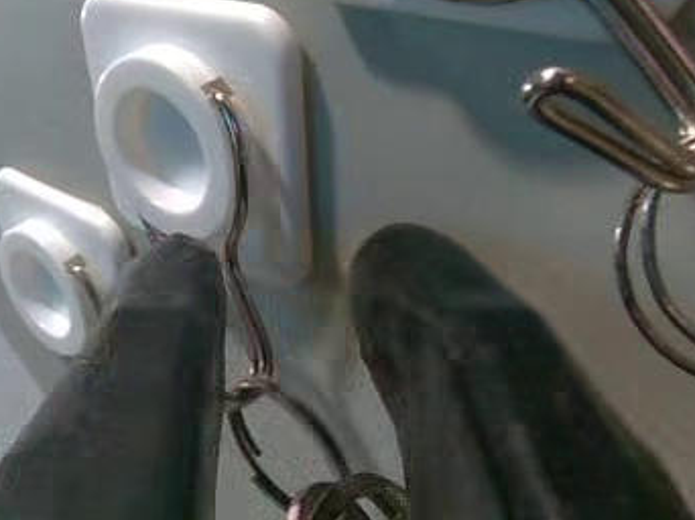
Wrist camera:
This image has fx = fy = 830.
distance from camera to the surface at (476, 137)? Approximately 9.4 cm.
Next: depth of the surface at (143, 23) minus depth of the surface at (439, 323). About 3.3 cm.
How far is the surface at (523, 252) away from the surface at (348, 153)? My estimate is 2.6 cm.
Give me the depth of the surface at (523, 252). Approximately 9.6 cm.
How far is the surface at (348, 153) from me, looking through this camera? Roughly 10.8 cm.
Please give distance of the surface at (598, 443) from the surface at (476, 137). I get 3.9 cm.
